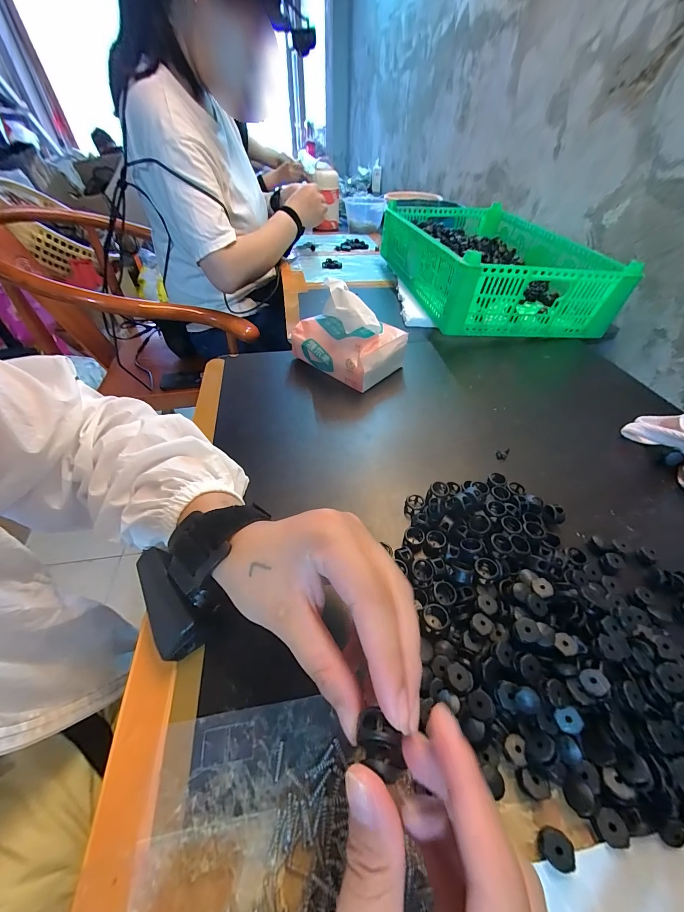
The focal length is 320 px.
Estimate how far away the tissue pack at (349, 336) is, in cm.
43.4
